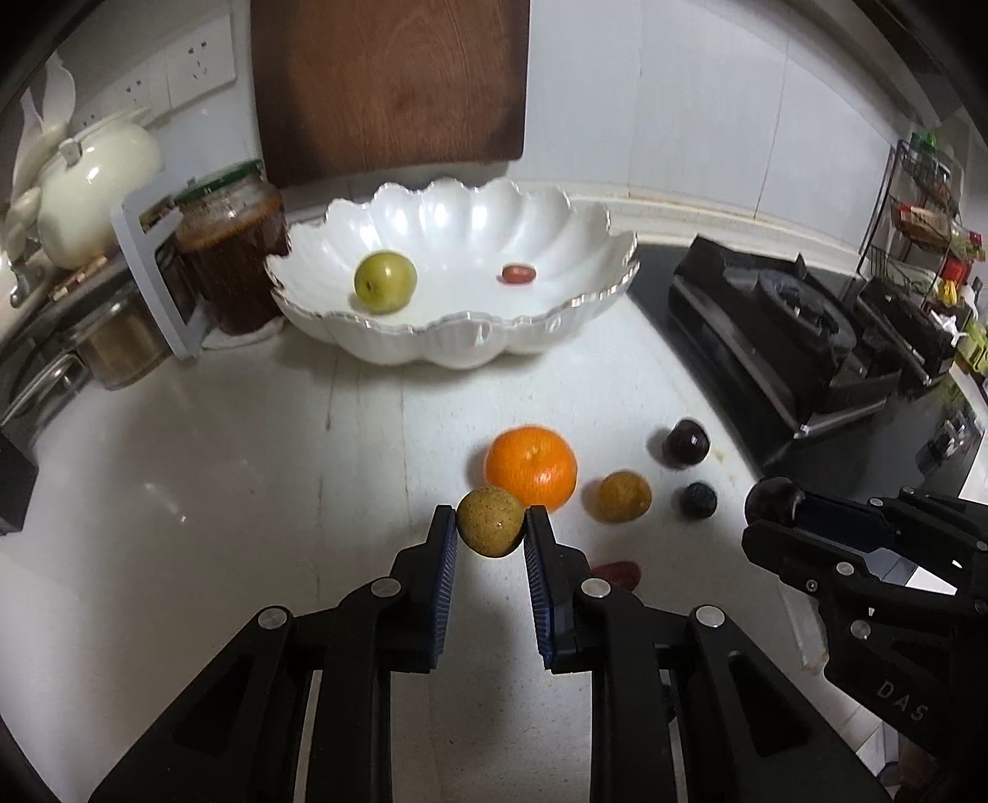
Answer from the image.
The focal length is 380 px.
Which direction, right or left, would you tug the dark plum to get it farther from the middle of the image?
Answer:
right
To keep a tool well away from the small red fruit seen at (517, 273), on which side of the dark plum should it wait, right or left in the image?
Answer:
right
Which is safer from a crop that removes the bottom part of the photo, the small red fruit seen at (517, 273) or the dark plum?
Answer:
the small red fruit
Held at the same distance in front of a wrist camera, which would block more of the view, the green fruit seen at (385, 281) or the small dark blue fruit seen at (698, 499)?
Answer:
the green fruit
